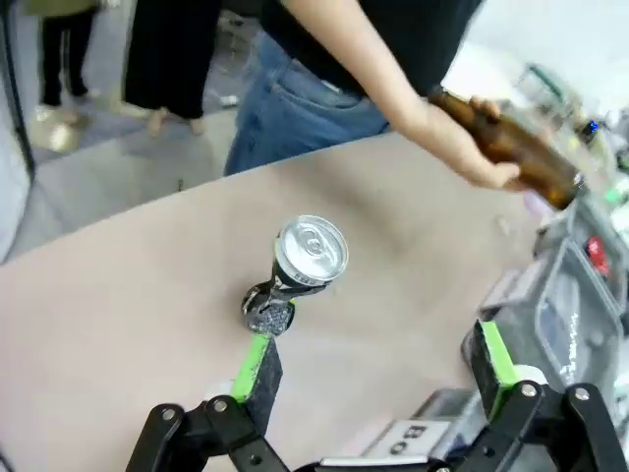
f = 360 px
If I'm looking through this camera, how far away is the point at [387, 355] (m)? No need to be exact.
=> 0.37
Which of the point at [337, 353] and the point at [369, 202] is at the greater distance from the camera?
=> point at [369, 202]
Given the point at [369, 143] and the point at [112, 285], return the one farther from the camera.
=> point at [369, 143]
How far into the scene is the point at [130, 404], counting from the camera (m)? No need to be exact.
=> 0.25
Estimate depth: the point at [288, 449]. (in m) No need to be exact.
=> 0.28
